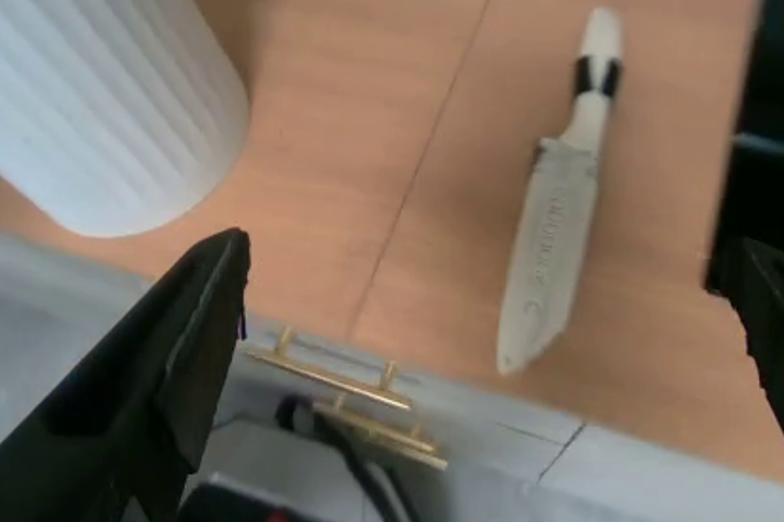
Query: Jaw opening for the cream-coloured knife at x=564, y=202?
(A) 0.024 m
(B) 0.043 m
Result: (B)
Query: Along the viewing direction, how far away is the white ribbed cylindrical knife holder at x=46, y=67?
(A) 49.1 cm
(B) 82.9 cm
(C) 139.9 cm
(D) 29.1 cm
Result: (D)
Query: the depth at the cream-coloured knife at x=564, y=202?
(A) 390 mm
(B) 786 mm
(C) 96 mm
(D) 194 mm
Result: (A)
